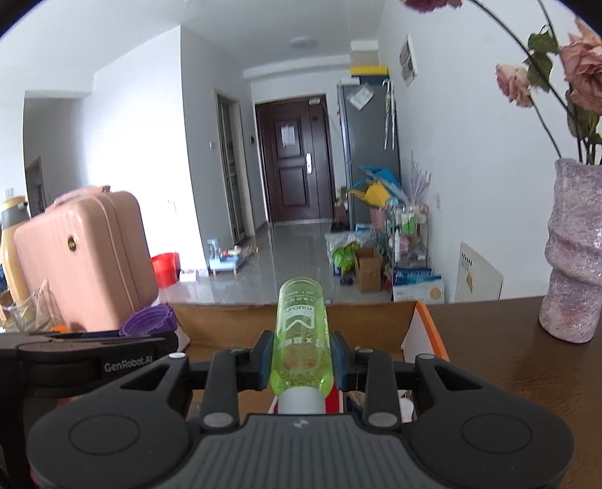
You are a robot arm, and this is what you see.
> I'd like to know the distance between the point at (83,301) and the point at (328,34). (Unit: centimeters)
374.8 centimeters.
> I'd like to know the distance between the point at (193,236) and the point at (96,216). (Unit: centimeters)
246.6 centimeters.
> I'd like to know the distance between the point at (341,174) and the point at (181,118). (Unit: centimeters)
271.9 centimeters.
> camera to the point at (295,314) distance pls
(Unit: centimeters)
14.4 centimeters.
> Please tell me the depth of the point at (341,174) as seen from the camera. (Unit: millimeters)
4264 millimeters.
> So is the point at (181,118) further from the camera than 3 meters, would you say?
No.
